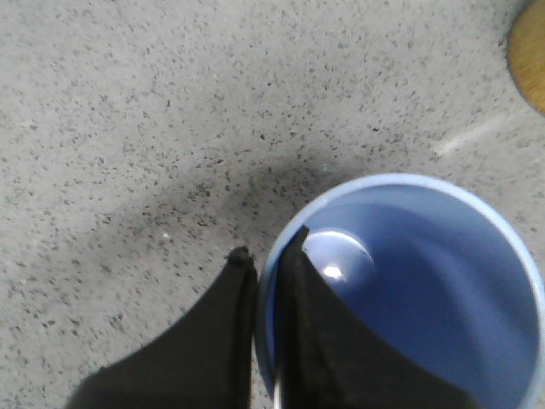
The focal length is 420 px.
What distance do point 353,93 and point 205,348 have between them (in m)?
0.185

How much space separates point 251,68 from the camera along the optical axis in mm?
229

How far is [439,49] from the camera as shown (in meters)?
0.233

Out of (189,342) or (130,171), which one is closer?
(189,342)

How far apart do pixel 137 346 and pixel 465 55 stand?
9.12 inches

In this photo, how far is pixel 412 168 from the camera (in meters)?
0.224

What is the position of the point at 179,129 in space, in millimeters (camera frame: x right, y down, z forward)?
(-50, -30, 223)

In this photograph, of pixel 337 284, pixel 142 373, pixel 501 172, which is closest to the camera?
pixel 142 373

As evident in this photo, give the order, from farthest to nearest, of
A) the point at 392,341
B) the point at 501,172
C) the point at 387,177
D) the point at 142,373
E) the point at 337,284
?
the point at 501,172
the point at 337,284
the point at 392,341
the point at 387,177
the point at 142,373

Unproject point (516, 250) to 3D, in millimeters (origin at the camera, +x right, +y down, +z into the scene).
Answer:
(68, 18, 118)

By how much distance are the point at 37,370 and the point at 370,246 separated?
172 mm

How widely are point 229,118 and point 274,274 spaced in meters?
0.128

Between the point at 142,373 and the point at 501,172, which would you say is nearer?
the point at 142,373

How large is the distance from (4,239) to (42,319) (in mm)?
45

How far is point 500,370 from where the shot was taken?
0.121m

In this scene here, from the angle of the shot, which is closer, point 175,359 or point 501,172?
point 175,359

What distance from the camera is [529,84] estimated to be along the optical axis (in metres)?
0.223

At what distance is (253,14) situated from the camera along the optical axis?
233mm

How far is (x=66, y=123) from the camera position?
0.222 m

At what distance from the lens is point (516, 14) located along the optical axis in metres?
0.238

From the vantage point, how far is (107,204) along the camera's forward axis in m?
0.217

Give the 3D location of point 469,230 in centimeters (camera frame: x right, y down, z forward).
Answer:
(6.1, 1.4, 13.0)
